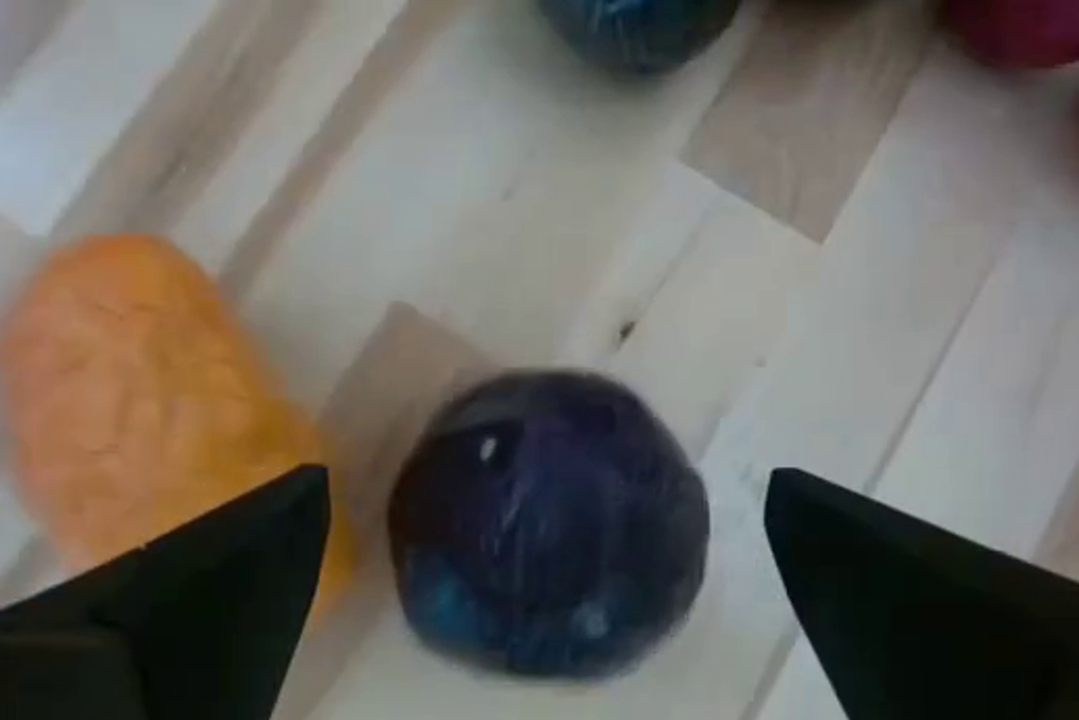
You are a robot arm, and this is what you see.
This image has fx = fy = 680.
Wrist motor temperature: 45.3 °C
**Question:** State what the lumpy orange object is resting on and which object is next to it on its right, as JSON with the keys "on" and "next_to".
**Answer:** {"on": "wooden surface", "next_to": "dark purple rounded object"}

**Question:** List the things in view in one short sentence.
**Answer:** There is a dark purple rounded object, a lumpy orange object, a dark bluish rounded object, a deep red object and two black gripper fingers on a wooden surface.

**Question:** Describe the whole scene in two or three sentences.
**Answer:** A close view shows a pale wooden surface with a dark purple, rounded object between two black gripper fingers. A lumpy orange object lies to the left, partly covered by a finger. More rounded objects, one dark bluish and one deep red, are cut off at the top edge.

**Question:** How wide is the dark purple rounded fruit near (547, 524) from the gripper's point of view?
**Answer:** ~2.4 inches

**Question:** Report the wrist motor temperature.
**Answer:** 45.3 °C

